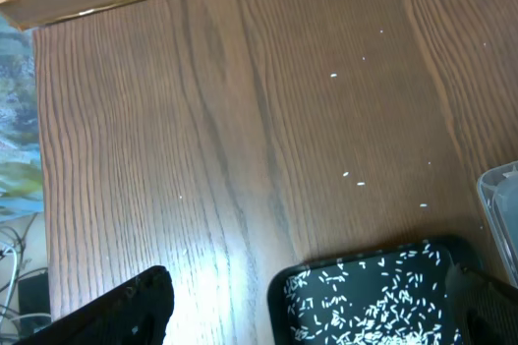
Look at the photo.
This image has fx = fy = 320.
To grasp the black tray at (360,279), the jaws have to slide right.
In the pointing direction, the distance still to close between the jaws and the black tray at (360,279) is 16.2 centimeters.
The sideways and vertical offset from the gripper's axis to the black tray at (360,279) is 5.3 centimeters right and 16.3 centimeters down.
